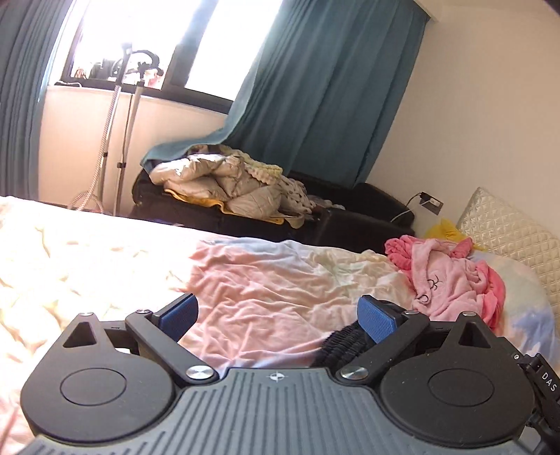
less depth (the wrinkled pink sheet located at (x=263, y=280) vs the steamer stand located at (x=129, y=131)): the wrinkled pink sheet
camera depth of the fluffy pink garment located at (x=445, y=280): 0.697 m
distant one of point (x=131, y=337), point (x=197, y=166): point (x=197, y=166)
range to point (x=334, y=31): 1.319 m
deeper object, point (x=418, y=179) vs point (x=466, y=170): point (x=418, y=179)
